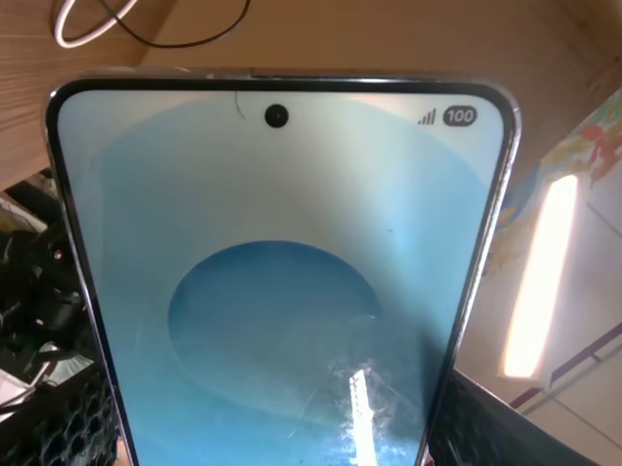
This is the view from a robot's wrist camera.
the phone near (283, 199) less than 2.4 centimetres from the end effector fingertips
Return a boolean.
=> false
